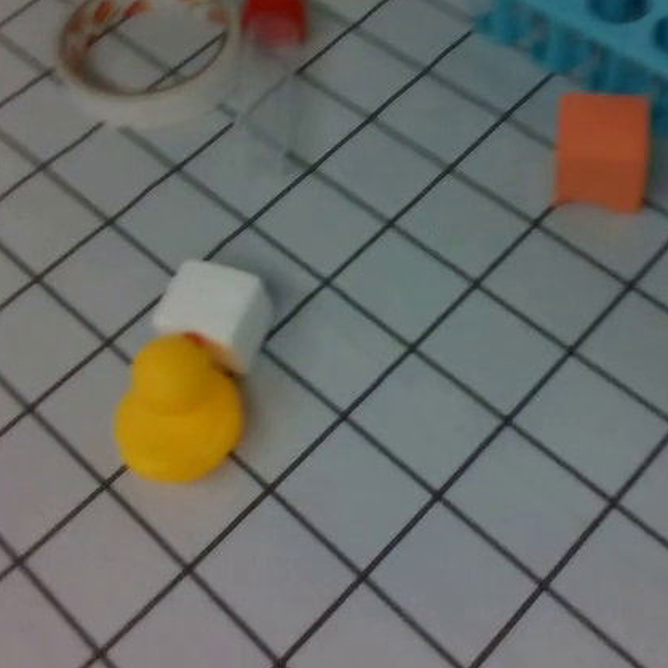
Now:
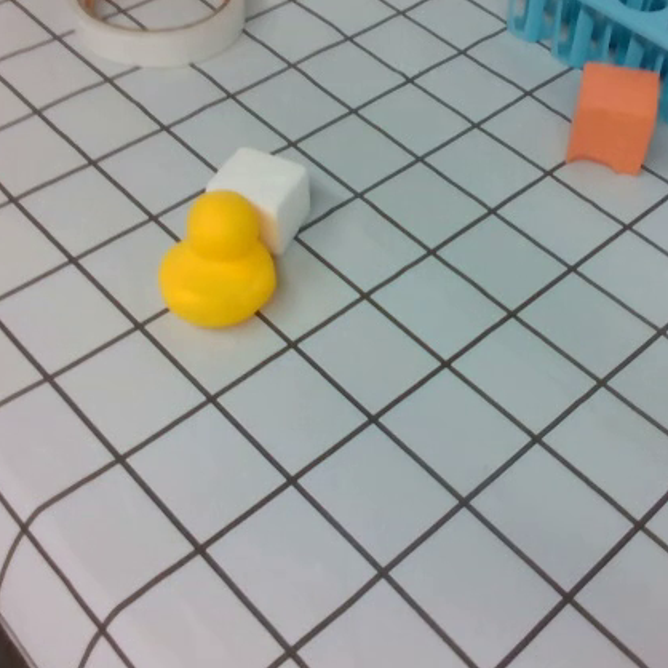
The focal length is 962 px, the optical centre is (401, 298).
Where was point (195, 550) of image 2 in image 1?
out of view
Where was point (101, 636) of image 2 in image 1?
out of view
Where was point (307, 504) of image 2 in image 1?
out of view
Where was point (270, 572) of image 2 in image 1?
out of view
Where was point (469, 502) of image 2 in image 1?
out of view
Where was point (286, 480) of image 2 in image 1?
[274, 663]
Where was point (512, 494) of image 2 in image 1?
[520, 660]
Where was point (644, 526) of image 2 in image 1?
out of view
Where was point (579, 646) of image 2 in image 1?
out of view
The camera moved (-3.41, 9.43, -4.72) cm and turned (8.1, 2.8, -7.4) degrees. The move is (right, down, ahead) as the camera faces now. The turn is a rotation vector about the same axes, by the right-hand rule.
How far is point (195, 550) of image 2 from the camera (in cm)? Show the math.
In image 1: out of view, so can't triangulate
Depth by eye ≈ 32.6 cm
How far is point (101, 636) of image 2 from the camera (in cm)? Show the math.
In image 1: out of view, so can't triangulate
Depth by eye ≈ 31.0 cm
